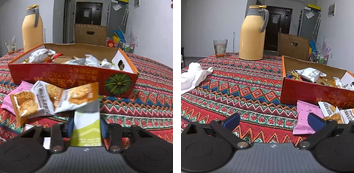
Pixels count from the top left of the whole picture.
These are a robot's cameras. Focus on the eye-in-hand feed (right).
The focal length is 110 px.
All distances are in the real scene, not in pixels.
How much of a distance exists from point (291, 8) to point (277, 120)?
501.6cm

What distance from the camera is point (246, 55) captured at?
544 mm

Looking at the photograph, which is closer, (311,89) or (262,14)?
(311,89)

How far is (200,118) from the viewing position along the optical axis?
0.602 ft

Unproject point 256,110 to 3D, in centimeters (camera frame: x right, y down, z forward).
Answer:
(-2.5, 5.3, 23.2)

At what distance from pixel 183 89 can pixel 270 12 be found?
495.2 centimetres

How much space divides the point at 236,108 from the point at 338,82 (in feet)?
1.135

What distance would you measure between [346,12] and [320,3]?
1709 millimetres

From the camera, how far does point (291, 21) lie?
13.057 ft

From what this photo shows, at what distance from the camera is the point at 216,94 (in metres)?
0.261

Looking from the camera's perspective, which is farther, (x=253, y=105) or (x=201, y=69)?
(x=201, y=69)

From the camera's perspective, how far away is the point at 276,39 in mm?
4488

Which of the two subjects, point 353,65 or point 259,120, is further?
point 353,65

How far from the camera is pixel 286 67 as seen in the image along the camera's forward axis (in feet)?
1.455

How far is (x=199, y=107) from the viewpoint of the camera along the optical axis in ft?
0.690

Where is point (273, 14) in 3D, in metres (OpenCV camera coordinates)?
(0.236, -3.226, 3.935)

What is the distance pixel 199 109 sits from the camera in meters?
0.205
